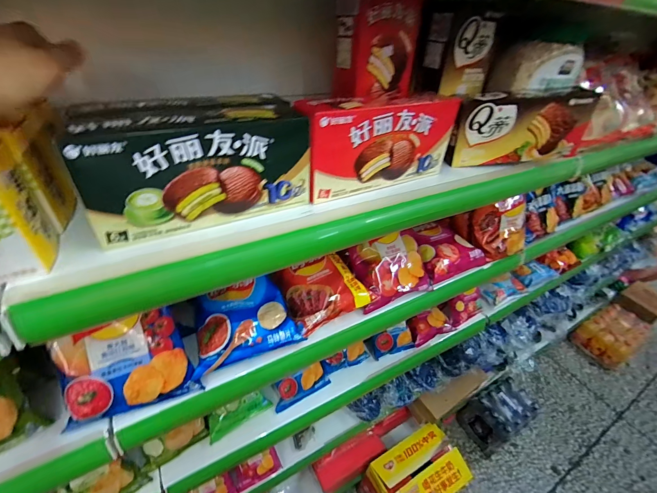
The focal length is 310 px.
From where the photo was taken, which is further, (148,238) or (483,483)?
(483,483)

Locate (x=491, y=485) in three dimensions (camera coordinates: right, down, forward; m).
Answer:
(0.708, 1.037, 1.328)

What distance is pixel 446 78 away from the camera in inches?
20.03

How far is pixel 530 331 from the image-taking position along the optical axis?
4.364ft

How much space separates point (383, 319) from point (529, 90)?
0.555m

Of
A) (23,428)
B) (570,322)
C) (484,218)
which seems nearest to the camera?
(23,428)

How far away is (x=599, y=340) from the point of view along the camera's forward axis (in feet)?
6.513

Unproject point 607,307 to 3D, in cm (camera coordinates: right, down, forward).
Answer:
(192.0, 41.9, 210.4)

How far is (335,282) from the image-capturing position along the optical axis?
0.558 meters

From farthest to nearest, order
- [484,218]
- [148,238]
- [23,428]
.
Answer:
[484,218] > [23,428] > [148,238]

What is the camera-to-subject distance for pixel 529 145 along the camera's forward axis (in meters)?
0.542

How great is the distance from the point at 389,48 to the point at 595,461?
2.076m

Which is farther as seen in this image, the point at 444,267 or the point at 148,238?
the point at 444,267

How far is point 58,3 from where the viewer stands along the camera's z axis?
1.162 feet

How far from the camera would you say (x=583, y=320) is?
6.584ft

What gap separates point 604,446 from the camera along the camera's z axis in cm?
155.5

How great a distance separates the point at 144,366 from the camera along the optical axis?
1.319 ft

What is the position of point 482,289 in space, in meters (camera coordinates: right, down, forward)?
(0.517, 0.144, 1.029)

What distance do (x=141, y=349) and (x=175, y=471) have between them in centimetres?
35.6

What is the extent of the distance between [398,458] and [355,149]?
1087 millimetres

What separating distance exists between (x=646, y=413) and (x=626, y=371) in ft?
1.104

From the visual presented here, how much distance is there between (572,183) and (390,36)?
0.826m
